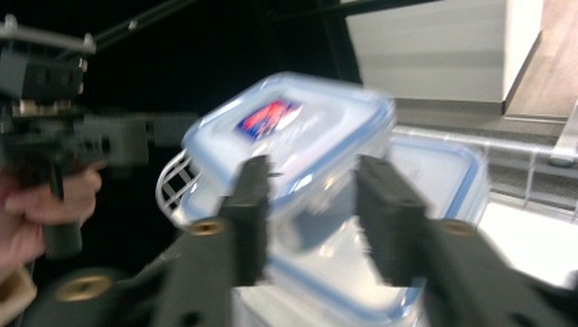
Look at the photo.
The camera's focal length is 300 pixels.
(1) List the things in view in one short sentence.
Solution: There are clear plastic containers with blue-rimmed lids, a white wire rack, dark gripper jaws, a hand and a dark mechanical device.
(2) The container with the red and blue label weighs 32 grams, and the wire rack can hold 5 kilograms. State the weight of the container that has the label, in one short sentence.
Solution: The labelled container weighs 32 grams.
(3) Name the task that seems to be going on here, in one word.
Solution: Grasping
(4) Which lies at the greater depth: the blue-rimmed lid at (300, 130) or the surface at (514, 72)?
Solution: the surface at (514, 72)
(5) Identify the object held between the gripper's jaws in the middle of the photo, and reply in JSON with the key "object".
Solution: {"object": "clear plastic container with a blue-rimmed lid"}
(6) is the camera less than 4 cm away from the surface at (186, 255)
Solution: no
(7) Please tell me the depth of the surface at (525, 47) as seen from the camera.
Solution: 164 cm
